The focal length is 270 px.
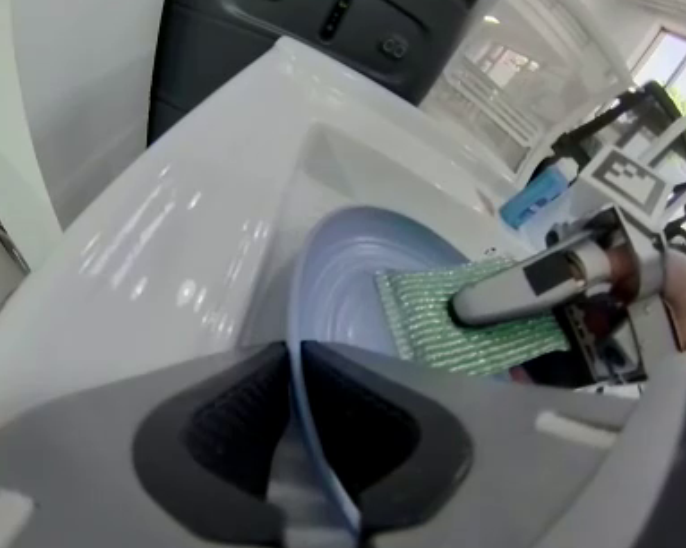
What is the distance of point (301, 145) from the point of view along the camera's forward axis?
0.575ft

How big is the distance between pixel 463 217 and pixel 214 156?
284mm

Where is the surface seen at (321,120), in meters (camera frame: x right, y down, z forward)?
(-0.015, -0.135, 0.213)

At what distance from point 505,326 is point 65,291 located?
0.735 ft

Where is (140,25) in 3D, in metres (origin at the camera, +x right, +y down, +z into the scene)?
(-0.244, -0.305, 0.182)

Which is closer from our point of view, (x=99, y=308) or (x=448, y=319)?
(x=99, y=308)

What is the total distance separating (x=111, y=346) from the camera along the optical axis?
61 millimetres

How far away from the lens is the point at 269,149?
145mm

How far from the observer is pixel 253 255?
11.3 centimetres

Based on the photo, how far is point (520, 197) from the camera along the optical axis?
32.3cm

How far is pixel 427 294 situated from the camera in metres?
0.19

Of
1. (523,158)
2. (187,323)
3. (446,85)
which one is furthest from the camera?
(523,158)

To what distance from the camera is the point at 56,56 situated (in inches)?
4.14

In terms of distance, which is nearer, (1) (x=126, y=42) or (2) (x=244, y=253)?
(2) (x=244, y=253)

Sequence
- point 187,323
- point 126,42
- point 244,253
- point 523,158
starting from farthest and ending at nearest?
point 523,158
point 126,42
point 244,253
point 187,323

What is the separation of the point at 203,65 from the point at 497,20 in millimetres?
684

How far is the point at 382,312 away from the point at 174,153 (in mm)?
151

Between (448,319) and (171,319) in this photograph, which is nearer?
(171,319)

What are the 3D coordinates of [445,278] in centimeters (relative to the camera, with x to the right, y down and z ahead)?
(7.2, 0.5, 19.4)

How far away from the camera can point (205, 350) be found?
84mm

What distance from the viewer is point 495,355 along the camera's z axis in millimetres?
176

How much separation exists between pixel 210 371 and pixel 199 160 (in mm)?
89

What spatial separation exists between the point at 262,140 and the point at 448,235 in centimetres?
25.5
